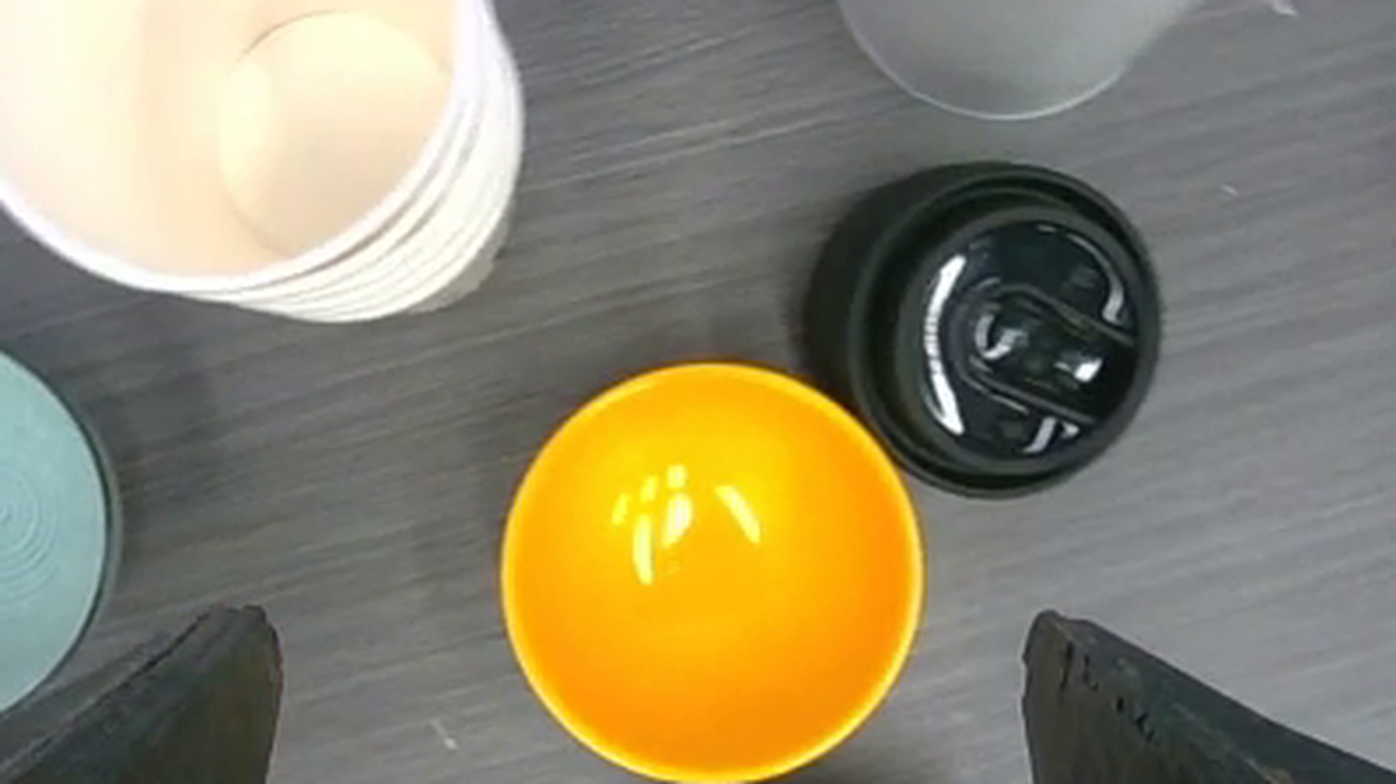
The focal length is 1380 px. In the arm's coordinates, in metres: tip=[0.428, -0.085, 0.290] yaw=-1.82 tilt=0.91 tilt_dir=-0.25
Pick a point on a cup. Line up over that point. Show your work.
Cup: pixel (110, 5)
Going straight down, the gripper lands at: (652, 557)
Offset right in the image ≈ -0.102 m
Offset up in the image ≈ 0.108 m
Image right, in the arm's axes = (cos(yaw), sin(yaw)) = (cos(-1.82), sin(-1.82)) = (-0.247, -0.969)
Image up, in the arm's axes = (-sin(yaw), cos(yaw)) = (0.969, -0.247)
Move = offset right × image right + offset up × image up = -0.102 × (-0.247, -0.969) + 0.108 × (0.969, -0.247) = (0.130, 0.072) m
Target = tip + move = (0.428, -0.085) + (0.130, 0.072) = (0.558, -0.013) m
Distance to move = √(0.130² + 0.072²) = 0.149 m
Already lined up (within 0.02 m)? 0.149 ≥ 0.02, so no
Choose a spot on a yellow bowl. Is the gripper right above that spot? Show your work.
Yellow bowl: pixel (711, 530)
Going straight down, the gripper lands at: (652, 557)
Offset right in the image ≈ 0.017 m
Offset up in the image ≈ 0.007 m
Image right, in the arm's axes = (cos(yaw), sin(yaw)) = (cos(-1.82), sin(-1.82)) = (-0.247, -0.969)
Image up, in the arm's axes = (-sin(yaw), cos(yaw)) = (0.969, -0.247)
Move = offset right × image right + offset up × image up = 0.017 × (-0.247, -0.969) + 0.007 × (0.969, -0.247) = (0.003, -0.018) m
Target = tip + move = (0.428, -0.085) + (0.003, -0.018) = (0.431, -0.103) m
Distance to move = √(0.003² + (-0.018)²) = 0.018 m
Lined up (within 0.02 m)? 0.018 < 0.02, so yes
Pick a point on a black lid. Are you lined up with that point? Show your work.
Black lid: pixel (981, 302)
Going straight down, the gripper lands at: (652, 557)
Offset right in the image ≈ 0.083 m
Offset up in the image ≈ 0.067 m
Image right, in the arm's axes = (cos(yaw), sin(yaw)) = (cos(-1.82), sin(-1.82)) = (-0.247, -0.969)
Image up, in the arm's axes = (-sin(yaw), cos(yaw)) = (0.969, -0.247)
Move = offset right × image right + offset up × image up = 0.083 × (-0.247, -0.969) + 0.067 × (0.969, -0.247) = (0.044, -0.097) m
Target = tip + move = (0.428, -0.085) + (0.044, -0.097) = (0.472, -0.182) m
Distance to move = √(0.044² + (-0.097)²) = 0.107 m
Lined up (within 0.02 m)? 0.107 ≥ 0.02, so no
